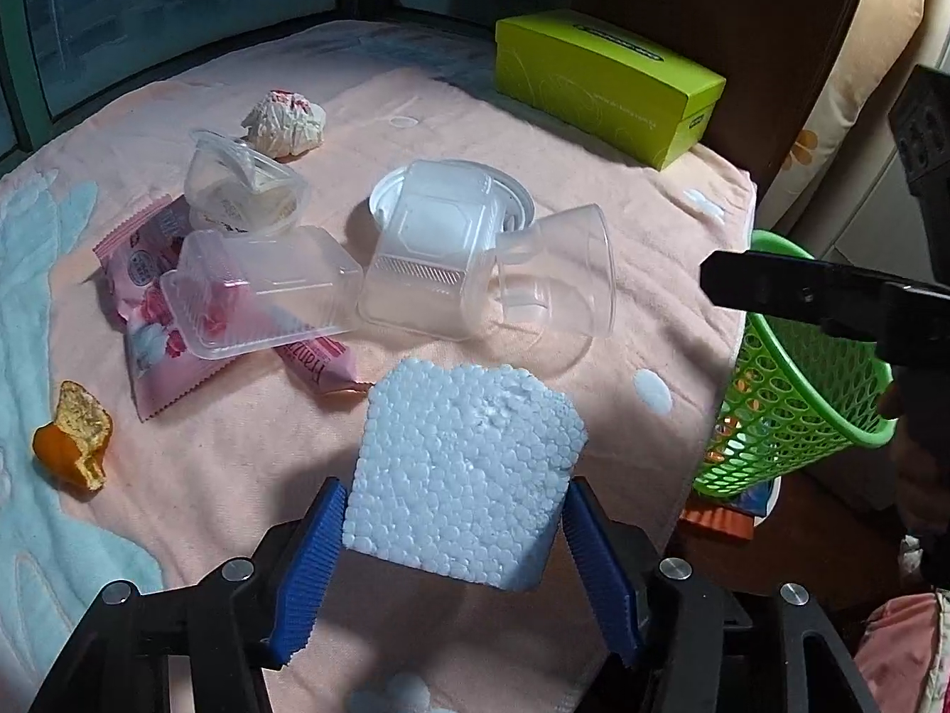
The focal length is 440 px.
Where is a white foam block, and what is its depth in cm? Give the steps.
Pixel: (467, 457)
Opposite edges: (438, 573), (489, 369)
Apparent span = sqrt((489 - 438)**2 + (573 - 369)**2) = 210 px
Physical span ~ 6.0 cm
Depth = focal length * physical span / apparent span = 440 * 6.0 / 210 = 12.6 cm
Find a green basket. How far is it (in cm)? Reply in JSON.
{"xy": [802, 389], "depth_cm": 26.6}
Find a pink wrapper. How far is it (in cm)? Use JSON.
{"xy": [143, 245], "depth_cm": 18.6}
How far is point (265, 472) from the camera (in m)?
0.160
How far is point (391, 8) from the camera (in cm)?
62.9
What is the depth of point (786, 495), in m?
0.819
